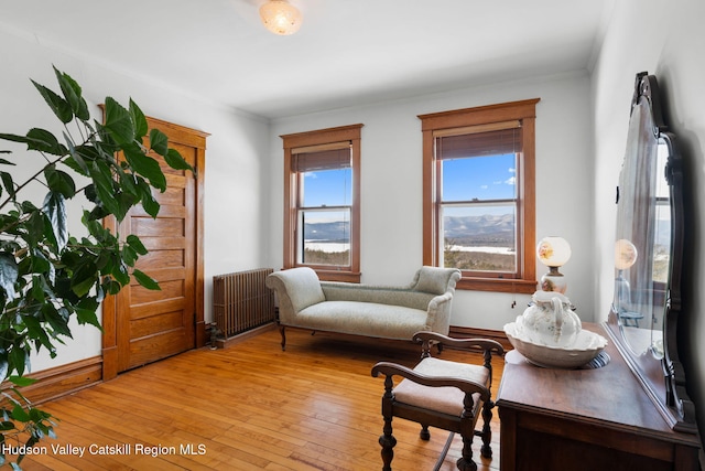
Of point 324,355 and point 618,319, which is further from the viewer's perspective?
point 324,355

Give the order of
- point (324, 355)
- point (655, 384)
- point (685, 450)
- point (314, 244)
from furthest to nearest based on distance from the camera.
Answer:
point (314, 244) → point (324, 355) → point (655, 384) → point (685, 450)

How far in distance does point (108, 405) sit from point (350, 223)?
3.00 m

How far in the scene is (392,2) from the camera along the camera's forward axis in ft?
8.02

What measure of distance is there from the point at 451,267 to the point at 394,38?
2.43m

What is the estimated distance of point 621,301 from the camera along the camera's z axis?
177cm

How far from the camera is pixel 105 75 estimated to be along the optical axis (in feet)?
10.8

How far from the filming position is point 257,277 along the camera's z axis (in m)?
4.63

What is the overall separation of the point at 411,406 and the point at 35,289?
5.09 ft

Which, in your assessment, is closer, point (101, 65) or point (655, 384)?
point (655, 384)

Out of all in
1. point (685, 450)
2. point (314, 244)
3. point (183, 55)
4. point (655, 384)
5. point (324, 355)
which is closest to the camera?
point (685, 450)

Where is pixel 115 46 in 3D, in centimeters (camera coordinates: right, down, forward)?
(-200, -158, 300)

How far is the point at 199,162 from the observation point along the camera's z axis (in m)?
4.07

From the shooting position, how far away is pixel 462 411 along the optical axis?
1623mm

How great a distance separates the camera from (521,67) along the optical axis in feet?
11.2

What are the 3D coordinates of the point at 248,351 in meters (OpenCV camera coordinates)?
(-1.14, 1.27, 3.91)

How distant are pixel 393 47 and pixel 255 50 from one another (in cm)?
120

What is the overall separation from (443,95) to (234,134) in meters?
2.63

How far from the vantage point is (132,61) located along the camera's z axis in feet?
10.7

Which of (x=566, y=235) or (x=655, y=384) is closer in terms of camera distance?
(x=655, y=384)

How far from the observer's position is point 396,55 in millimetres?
3197

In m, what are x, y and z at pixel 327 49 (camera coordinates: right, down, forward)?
(-0.21, -1.60, 3.07)

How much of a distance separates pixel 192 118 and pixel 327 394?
329 cm
